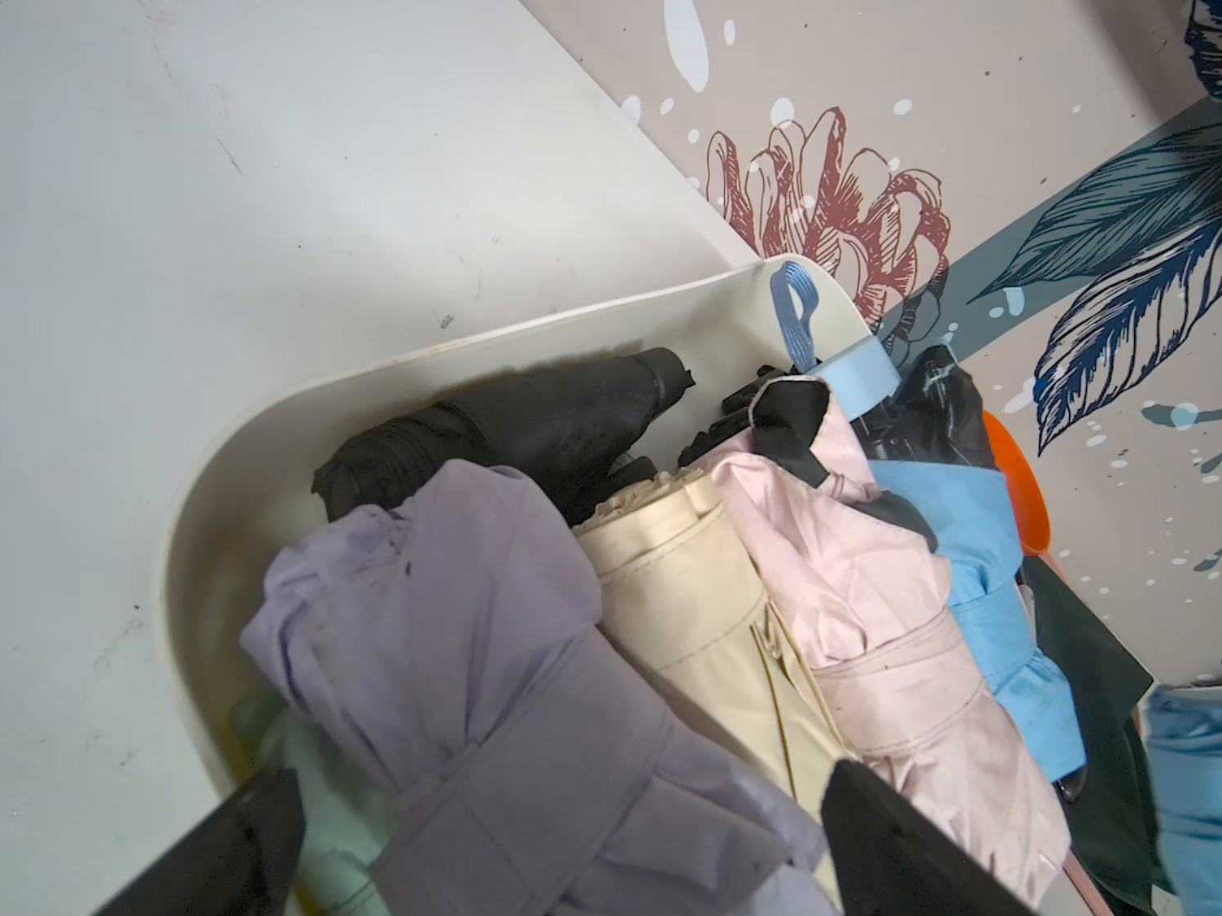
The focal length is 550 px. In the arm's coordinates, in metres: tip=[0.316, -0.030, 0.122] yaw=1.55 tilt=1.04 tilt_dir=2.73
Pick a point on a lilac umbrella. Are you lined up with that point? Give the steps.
Lilac umbrella: pixel (469, 677)
Spot straight below the gripper: (519, 785)
Offset right in the image: about -0.013 m
Offset up in the image: about 0.018 m
Image right, in the arm's axes = (cos(yaw), sin(yaw)) = (cos(1.55), sin(1.55)) = (0.021, 1.000)
Image up, in the arm's axes = (-sin(yaw), cos(yaw)) = (-1.000, 0.021)
Move = offset right * image right + offset up * image up = -0.013 * (0.021, 1.000) + 0.018 * (-1.000, 0.021) = (-0.018, -0.013) m
New position = tip + move = (0.316, -0.030) + (-0.018, -0.013) = (0.298, -0.043) m
Length of the move = sqrt((-0.018)^2 + (-0.013)^2) = 0.022 m
Lined up (within 0.02 m)? 0.022 >= 0.02, so no
